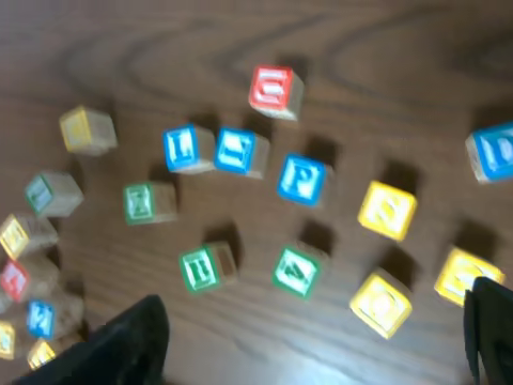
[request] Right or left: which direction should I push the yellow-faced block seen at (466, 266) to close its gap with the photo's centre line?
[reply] Left.
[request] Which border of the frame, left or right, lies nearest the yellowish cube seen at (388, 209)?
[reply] Right.
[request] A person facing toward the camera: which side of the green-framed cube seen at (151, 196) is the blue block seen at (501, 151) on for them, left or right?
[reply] Left.
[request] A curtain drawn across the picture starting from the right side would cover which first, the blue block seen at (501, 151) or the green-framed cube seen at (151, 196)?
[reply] The blue block.
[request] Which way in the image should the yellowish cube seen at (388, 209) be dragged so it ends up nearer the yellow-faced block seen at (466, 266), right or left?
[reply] Right.
